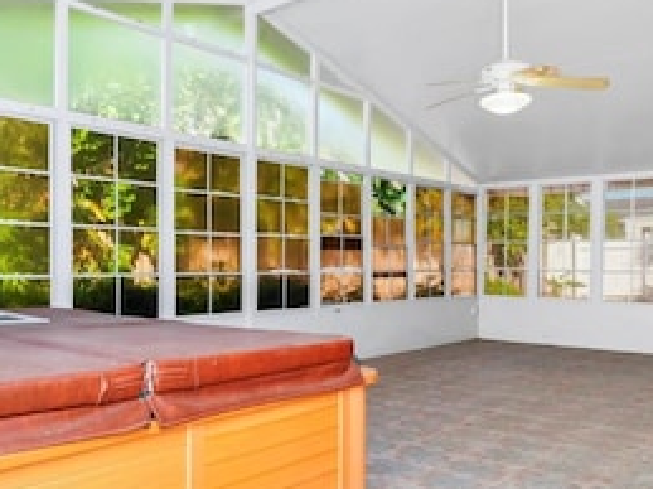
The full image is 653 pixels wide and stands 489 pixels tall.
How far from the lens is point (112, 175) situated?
580 centimetres

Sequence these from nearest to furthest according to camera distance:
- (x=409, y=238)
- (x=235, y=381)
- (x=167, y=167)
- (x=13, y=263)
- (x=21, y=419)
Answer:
(x=21, y=419), (x=235, y=381), (x=13, y=263), (x=167, y=167), (x=409, y=238)

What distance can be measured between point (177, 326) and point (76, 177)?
2.58 meters

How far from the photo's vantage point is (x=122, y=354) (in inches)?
89.3

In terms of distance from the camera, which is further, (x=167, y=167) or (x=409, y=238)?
(x=409, y=238)

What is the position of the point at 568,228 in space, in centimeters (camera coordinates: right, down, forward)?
(332, -22, 1093)

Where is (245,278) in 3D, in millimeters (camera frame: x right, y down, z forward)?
(-874, 354, 7192)

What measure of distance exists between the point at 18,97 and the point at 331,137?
13.7 feet

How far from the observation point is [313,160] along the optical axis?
8.20 meters

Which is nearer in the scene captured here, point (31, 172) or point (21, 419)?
point (21, 419)

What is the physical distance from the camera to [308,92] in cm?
823

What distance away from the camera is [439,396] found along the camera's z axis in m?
6.71

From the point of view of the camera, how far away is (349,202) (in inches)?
345

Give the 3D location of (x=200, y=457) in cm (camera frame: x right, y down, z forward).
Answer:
(-41, 68, 218)

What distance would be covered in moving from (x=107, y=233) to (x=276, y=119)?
107 inches

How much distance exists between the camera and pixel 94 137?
5686 millimetres

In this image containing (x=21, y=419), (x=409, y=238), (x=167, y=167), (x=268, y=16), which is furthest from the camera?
(x=409, y=238)

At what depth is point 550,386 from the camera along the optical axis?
7503 millimetres

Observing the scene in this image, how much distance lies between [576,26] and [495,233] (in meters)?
5.10

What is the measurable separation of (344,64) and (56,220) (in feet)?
14.1

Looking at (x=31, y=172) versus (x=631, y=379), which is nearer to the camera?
(x=31, y=172)

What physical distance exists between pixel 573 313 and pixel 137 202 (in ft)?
23.2

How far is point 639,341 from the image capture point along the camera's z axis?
406 inches
